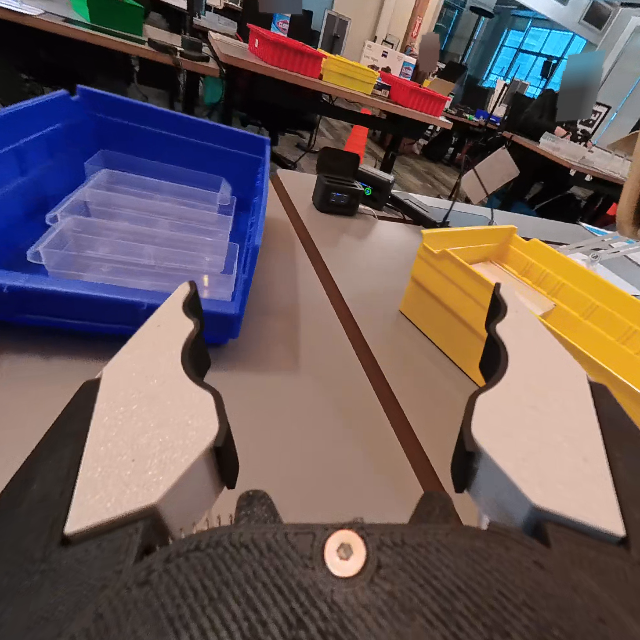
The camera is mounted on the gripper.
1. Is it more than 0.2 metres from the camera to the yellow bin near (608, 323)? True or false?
true
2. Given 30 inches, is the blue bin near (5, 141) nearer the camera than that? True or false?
true
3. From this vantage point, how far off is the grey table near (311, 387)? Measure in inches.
~11.5 inches
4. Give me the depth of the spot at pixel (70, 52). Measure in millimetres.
~1374 millimetres
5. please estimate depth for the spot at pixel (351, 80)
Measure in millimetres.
~1673 millimetres
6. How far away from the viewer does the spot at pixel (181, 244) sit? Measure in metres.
~0.360 metres
